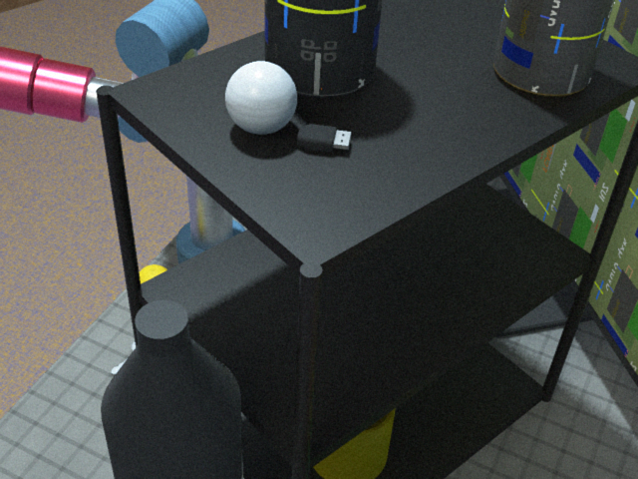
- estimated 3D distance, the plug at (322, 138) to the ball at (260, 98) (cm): 4.4
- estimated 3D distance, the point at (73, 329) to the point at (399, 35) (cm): 166.2
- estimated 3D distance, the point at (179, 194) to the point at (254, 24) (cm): 100.7
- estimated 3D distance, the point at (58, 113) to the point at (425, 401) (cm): 54.7
